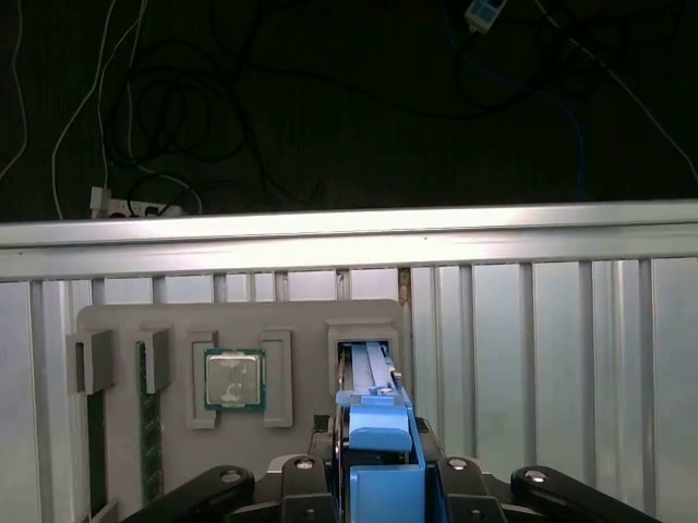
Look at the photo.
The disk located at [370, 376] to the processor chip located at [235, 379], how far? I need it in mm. They're about 113 millimetres apart.
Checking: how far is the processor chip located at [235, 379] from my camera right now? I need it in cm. I'd estimate 25.9 centimetres.
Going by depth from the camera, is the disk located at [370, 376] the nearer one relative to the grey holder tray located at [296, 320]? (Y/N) Y.
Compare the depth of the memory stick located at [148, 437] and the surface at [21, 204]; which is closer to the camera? That's the memory stick located at [148, 437].
